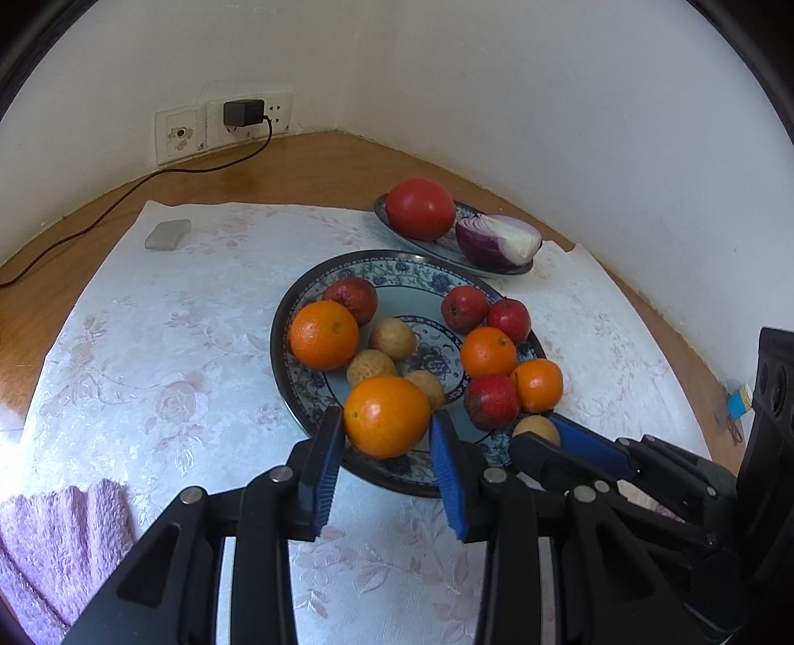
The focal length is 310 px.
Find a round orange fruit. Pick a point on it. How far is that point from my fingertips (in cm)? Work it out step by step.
Where the fingertips would meet: pixel (383, 418), depth ≈ 13.1 cm
Round orange fruit: pixel (387, 413), depth ≈ 10.4 cm
Forward = object depth - fingertip depth = 10.4 - 13.1 = -2.7 cm
Right of the fingertips ≈ 0.1 cm
Down from the fingertips ≈ -0.9 cm
Distance = √(forward² + right² + down²) = √((-2.7)² + 0.1² + (-0.9)²) = 2.8 cm
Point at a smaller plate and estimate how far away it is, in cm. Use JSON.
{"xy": [447, 245], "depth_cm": 28.8}
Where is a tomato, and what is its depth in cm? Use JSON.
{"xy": [420, 209], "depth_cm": 24.7}
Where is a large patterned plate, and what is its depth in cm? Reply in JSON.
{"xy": [412, 285], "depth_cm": 22.4}
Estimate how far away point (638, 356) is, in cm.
25.7
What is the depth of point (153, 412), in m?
0.122
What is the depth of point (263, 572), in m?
0.044
